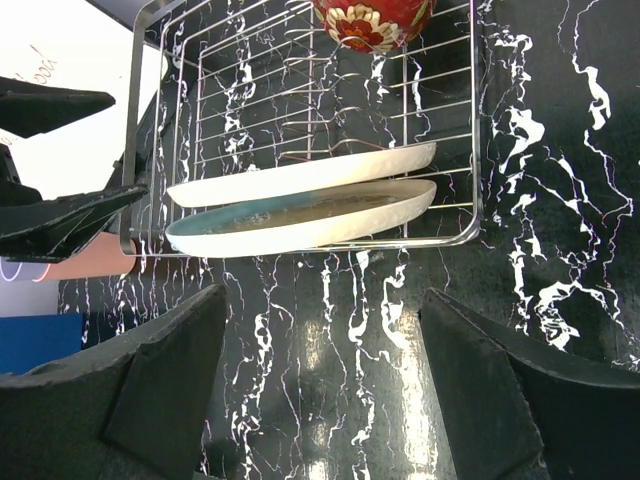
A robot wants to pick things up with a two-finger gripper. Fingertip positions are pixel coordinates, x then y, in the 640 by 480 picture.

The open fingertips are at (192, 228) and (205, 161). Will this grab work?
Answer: No

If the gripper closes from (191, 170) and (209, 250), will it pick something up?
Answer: No

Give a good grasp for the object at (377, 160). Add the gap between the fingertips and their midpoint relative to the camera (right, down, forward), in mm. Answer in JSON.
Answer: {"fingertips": [[279, 163], [287, 222]], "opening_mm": 38, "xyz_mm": [-25, -32, 238]}

